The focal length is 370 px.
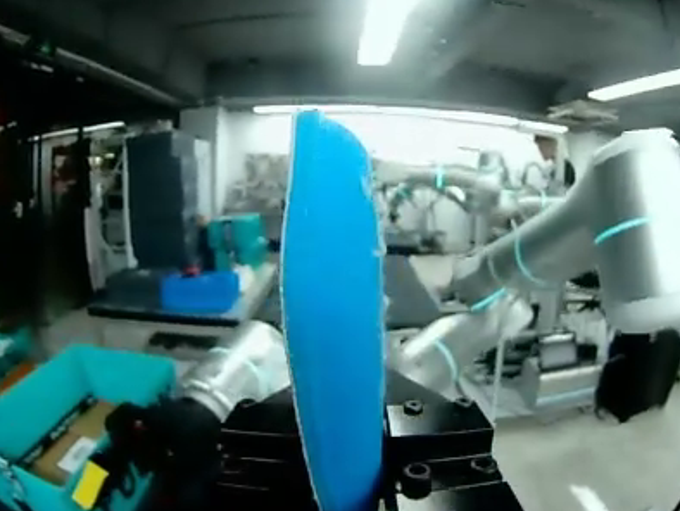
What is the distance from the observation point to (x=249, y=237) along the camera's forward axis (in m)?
2.05

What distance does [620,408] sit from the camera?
1466 millimetres

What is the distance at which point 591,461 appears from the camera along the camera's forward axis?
1.24m

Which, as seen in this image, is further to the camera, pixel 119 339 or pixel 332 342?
pixel 119 339

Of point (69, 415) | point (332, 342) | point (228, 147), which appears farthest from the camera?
point (228, 147)

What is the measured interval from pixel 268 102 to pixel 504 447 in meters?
4.72

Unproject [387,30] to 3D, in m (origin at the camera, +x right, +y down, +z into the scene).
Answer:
(0.336, -1.658, 2.312)

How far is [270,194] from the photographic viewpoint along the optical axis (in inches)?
186.65

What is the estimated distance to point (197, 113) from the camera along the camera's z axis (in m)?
4.77

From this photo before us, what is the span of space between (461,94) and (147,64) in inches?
159.61

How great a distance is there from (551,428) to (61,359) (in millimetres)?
2104

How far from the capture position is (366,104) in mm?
4561

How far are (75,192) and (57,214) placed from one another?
41.2 cm

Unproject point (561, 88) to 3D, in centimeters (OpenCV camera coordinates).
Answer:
(315.5, -236.1, 411.7)

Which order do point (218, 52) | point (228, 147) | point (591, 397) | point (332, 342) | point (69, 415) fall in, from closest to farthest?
1. point (332, 342)
2. point (69, 415)
3. point (591, 397)
4. point (218, 52)
5. point (228, 147)

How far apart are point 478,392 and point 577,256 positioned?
182.5 cm

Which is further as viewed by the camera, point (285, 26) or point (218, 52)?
point (218, 52)

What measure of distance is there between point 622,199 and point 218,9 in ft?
12.83

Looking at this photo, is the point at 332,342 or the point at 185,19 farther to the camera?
the point at 185,19

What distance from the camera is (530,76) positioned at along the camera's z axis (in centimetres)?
412.2

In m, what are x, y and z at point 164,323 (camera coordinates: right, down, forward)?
(-0.751, 0.296, 1.421)

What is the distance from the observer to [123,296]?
153.3 cm

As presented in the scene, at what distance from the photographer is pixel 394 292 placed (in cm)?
171.0
